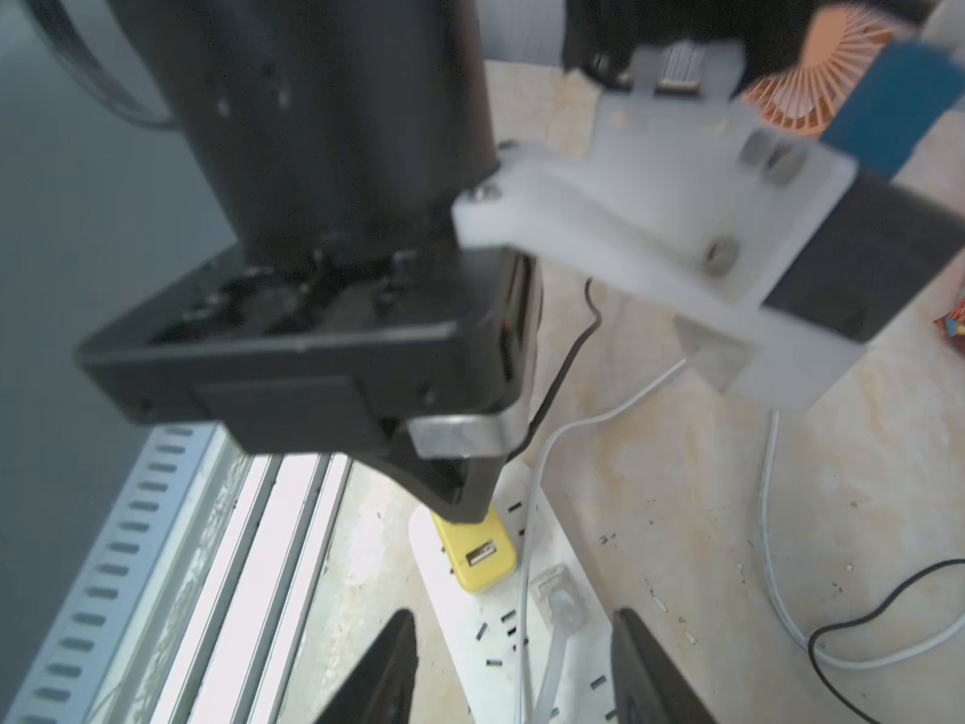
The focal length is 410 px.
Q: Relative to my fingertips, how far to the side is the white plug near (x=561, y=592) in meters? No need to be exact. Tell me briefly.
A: Approximately 0.02 m to the right.
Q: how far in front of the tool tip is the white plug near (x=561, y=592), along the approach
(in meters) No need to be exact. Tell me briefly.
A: Approximately 0.09 m.
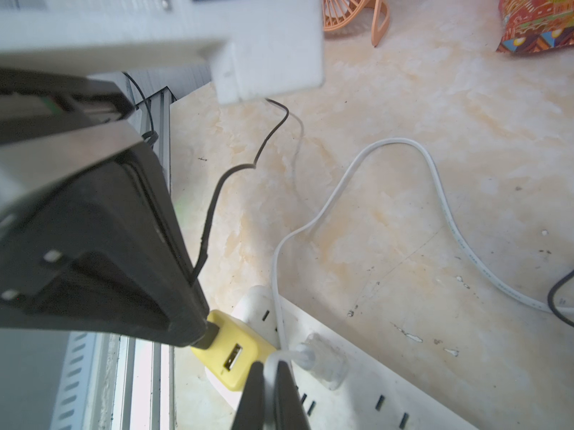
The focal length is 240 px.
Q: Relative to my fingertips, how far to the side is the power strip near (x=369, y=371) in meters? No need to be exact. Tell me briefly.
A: Approximately 0.06 m to the right.
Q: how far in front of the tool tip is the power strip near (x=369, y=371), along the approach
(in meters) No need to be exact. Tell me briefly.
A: Approximately 0.03 m.
